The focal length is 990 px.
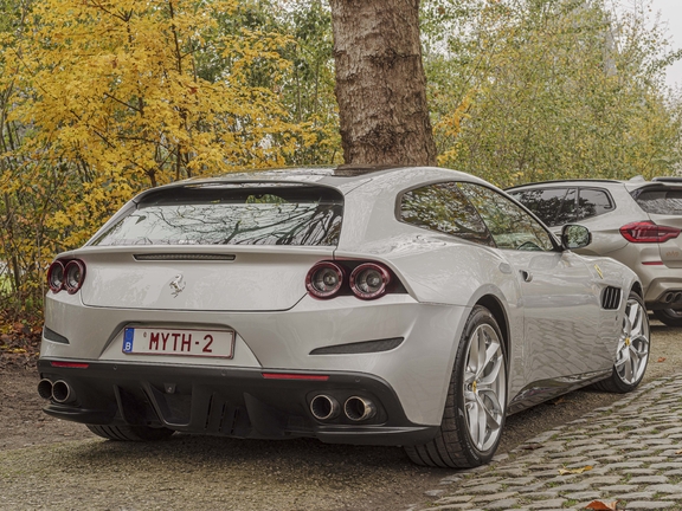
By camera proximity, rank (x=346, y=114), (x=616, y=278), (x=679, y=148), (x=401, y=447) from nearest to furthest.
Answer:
(x=401, y=447)
(x=616, y=278)
(x=346, y=114)
(x=679, y=148)

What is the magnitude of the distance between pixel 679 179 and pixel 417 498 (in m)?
8.05

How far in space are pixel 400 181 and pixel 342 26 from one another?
13.3 feet

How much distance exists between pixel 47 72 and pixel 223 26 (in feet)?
16.0

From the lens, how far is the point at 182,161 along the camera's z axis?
34.7 ft

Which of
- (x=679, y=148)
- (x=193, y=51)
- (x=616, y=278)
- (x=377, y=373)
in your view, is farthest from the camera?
(x=679, y=148)

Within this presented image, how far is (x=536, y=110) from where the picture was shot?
20.3 meters

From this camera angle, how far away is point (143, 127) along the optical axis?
10.3 meters

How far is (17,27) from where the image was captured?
1148cm

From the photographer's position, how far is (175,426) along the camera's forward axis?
453cm

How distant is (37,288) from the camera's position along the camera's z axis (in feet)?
37.4

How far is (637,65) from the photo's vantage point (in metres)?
32.1

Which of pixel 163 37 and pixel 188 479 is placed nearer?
pixel 188 479

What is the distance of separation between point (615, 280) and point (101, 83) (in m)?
5.32

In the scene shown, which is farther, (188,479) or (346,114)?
(346,114)

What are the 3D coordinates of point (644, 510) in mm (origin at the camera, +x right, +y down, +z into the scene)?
(1164, 978, 3806)

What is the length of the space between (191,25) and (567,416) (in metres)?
5.61

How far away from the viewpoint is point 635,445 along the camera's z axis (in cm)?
513

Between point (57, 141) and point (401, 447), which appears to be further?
point (57, 141)

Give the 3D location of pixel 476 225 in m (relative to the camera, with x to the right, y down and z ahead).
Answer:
(0.74, -0.16, 5.40)

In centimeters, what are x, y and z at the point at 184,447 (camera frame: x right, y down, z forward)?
(-86, 105, 542)

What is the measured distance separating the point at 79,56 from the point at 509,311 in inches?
245

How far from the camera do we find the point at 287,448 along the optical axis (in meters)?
5.29
